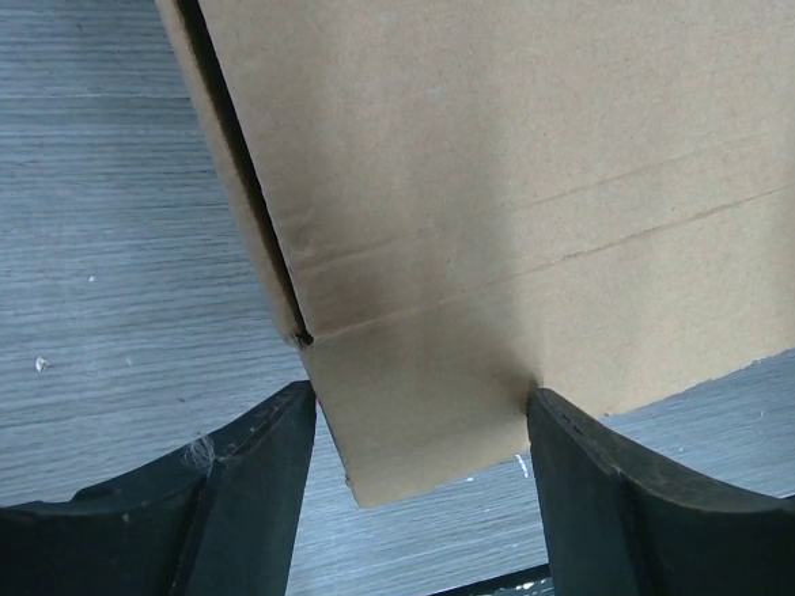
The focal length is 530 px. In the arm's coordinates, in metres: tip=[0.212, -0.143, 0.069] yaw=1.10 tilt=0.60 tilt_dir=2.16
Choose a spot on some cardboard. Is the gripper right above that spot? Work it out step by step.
Cardboard: pixel (589, 200)
Where the gripper would land: (416, 389)
Offset right in the image ≈ 0.042 m
Offset up in the image ≈ 0.052 m
Image right, in the arm's axes = (cos(yaw), sin(yaw)) = (cos(1.10), sin(1.10)) = (0.454, 0.891)
Image up, in the arm's axes = (-sin(yaw), cos(yaw)) = (-0.891, 0.454)
Move = offset right * image right + offset up * image up = 0.042 * (0.454, 0.891) + 0.052 * (-0.891, 0.454) = (-0.027, 0.061) m
Goal = tip + move = (0.212, -0.143) + (-0.027, 0.061) = (0.185, -0.082) m
Length of the move = sqrt((-0.027)^2 + 0.061^2) = 0.067 m
Lined up (within 0.02 m)? 0.067 >= 0.02, so no
